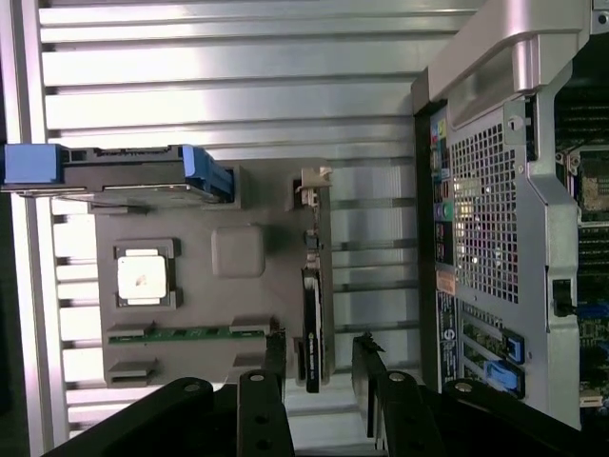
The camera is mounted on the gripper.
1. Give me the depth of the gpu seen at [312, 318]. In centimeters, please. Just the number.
27.6
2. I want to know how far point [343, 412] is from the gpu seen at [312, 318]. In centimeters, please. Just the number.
14.4
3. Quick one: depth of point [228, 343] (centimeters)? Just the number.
35.0
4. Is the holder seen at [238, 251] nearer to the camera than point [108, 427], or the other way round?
point [108, 427]
